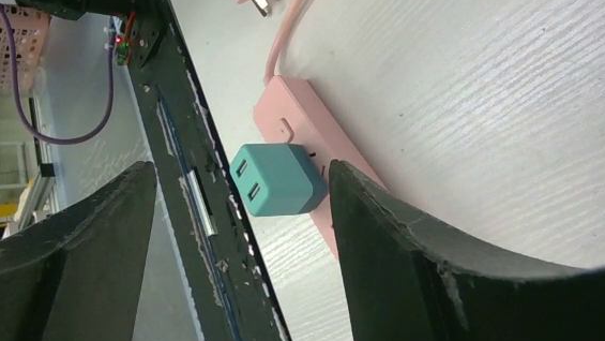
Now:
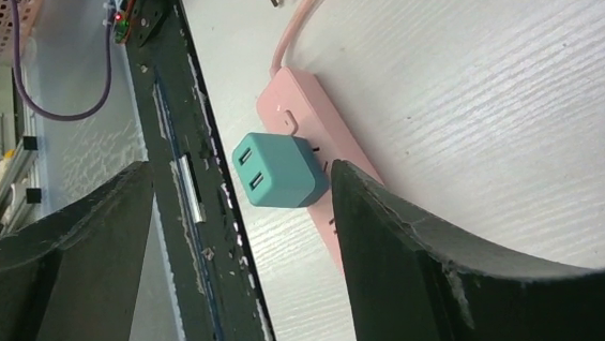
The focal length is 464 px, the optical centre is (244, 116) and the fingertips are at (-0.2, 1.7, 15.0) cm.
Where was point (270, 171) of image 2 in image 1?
[266, 181]
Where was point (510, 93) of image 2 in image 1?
[496, 83]
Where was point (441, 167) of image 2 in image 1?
[437, 162]
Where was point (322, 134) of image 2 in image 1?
[317, 139]
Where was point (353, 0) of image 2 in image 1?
[337, 3]
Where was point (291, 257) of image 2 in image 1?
[301, 263]
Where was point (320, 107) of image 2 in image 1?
[314, 112]
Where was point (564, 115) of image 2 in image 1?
[550, 99]
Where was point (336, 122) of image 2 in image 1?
[331, 126]
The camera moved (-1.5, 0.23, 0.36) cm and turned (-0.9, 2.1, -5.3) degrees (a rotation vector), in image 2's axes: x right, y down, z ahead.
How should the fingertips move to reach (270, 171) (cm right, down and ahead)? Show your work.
Same point in image 1: (266, 181)
Lens distortion: small
With the camera's turn undone = (266, 181) rotated by (0.9, -2.1, 5.3) degrees = (243, 175)
Disparity in x = 243 - 270 = -27 px
Pixels from centre = 243 - 244 = -1 px
Depth = (focal length × move right - pixels from centre × move ahead) / disparity = (464 × (-1.5) - (-1) × 0.36) / (-27) = (-696 - (-0.36)) / (-27) = -695.64 / (-27) = 25.8 cm
Right of the camera = (x - centre x) × depth / focal length = (270 - 244) × 25.8 / 464 = 1.4 cm
Down from the camera = (y - centre y) × depth / focal length = (171 - 116) × 25.8 / 464 = 3.1 cm
From the fingertips = (right, down, depth) - fingertips = (1.4, 3.1, 25.8) - (-0.2, 1.7, 15.0) = (1.6, 1.4, 10.8) cm
If I closed now, would that point be between the fingertips? no
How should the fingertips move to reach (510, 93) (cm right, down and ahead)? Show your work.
Same point in image 1: (496, 83)
Lens distortion: small
With the camera's turn undone = (496, 83) rotated by (0.9, -2.1, 5.3) degrees = (477, 99)
Disparity in x = 477 - 510 = -33 px
Pixels from centre = 477 - 244 = 233 px
Depth = (focal length × move right - pixels from centre × move ahead) / disparity = (464 × (-1.5) - 233 × 0.36) / (-33) = (-696 - 83.88) / (-33) = -779.88 / (-33) = 23.6 cm
Right of the camera = (x - centre x) × depth / focal length = (510 - 244) × 23.6 / 464 = 13.5 cm
Down from the camera = (y - centre y) × depth / focal length = (93 - 116) × 23.6 / 464 = -1.2 cm
From the fingertips = (right, down, depth) - fingertips = (13.5, -1.2, 23.6) - (-0.2, 1.7, 15.0) = (13.7, -2.9, 8.6) cm
If I closed now, would that point be between the fingertips? no
